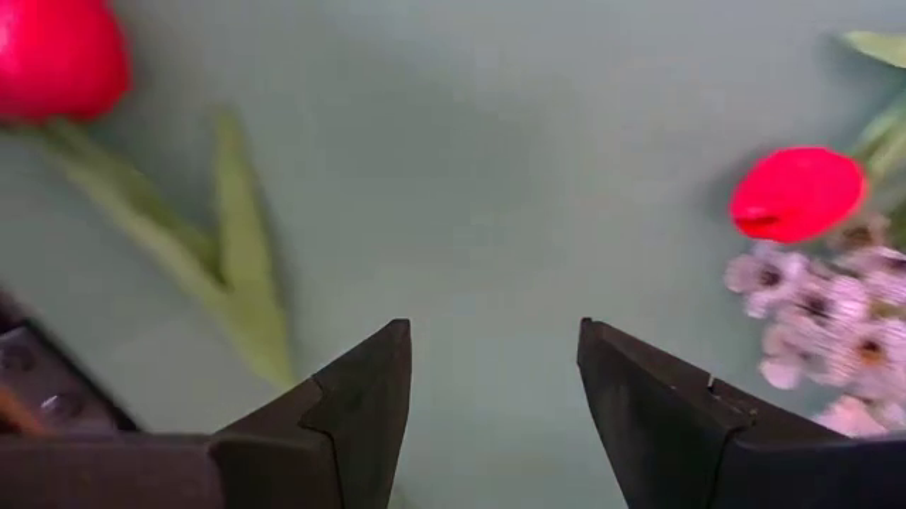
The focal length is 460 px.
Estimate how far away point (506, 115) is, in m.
0.155
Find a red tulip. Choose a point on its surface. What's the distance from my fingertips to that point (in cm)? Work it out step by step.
Where the fingertips would meet: at (499, 339), depth ~ 11.0 cm
Red tulip: at (800, 192), depth ~ 15.5 cm
Forward = object depth - fingertip depth = 15.5 - 11.0 = 4.5 cm
Right of the fingertips ~ 10.8 cm
Down from the fingertips ~ -4.2 cm
Total distance = sqrt(forward**2 + right**2 + down**2) = sqrt(4.5**2 + 10.8**2 + (-4.2)**2) = 12.4 cm
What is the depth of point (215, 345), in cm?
16.6
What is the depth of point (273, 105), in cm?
14.1
